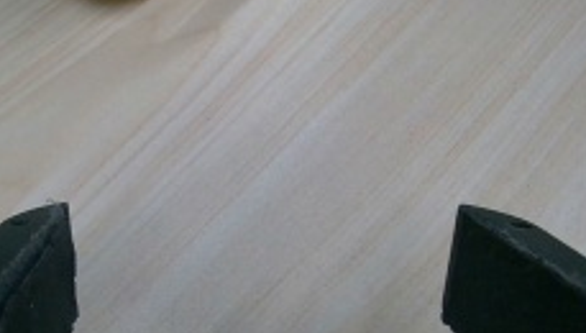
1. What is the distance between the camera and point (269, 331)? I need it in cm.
14 cm.
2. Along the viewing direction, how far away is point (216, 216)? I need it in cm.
15 cm.
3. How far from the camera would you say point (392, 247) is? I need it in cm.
15 cm.
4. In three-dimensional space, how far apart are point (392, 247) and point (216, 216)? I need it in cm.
5 cm.
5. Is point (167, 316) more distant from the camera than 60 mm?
Yes.
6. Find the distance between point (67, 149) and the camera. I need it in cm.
16 cm.
